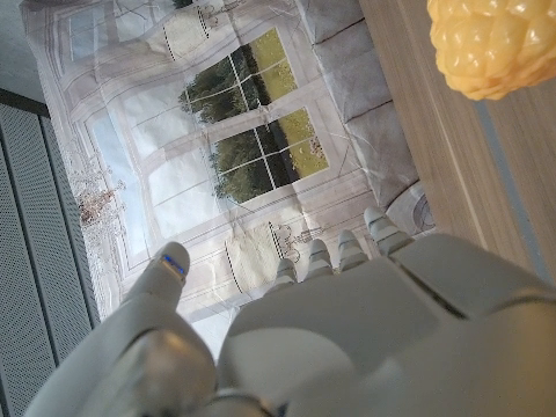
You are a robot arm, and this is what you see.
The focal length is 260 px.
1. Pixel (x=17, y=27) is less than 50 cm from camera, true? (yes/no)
no
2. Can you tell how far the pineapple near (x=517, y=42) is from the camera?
13.6 cm
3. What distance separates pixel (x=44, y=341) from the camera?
109.7 cm
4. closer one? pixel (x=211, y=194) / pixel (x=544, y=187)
pixel (x=544, y=187)
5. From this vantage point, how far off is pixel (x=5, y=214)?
113.6 cm
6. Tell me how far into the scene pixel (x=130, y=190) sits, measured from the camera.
65.7 cm
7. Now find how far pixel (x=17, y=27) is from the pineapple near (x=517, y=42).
161.9 cm
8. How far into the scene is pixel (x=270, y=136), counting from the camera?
58.6 cm
